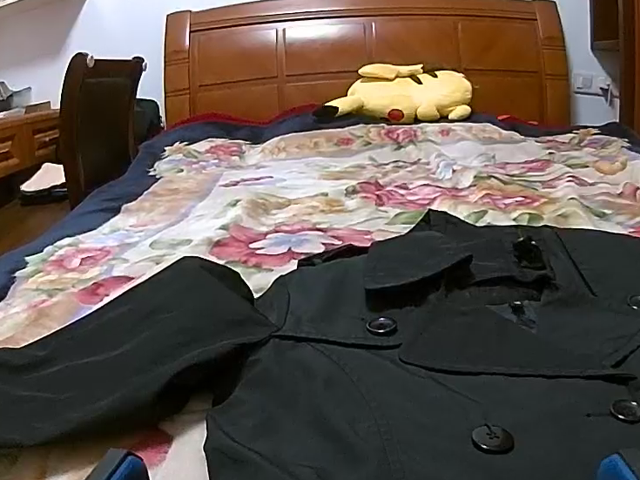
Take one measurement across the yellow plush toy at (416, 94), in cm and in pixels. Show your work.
Physical size ~ 37.9 cm
Endpoints: (345, 91), (472, 97)
Size in the image = sqrt((472 - 345)**2 + (97 - 91)**2) = 127 px
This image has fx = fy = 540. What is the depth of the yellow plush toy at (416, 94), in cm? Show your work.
Depth = focal length * physical size / size in the image = 540 * 37.9 / 127 = 161.1 cm
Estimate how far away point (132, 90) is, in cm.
127.8
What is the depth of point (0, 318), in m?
0.458
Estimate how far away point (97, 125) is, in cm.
111.2
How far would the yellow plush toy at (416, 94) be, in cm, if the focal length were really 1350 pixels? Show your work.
Depth = focal length * physical size / size in the image = 1350 * 37.9 / 127 = 402.9 cm
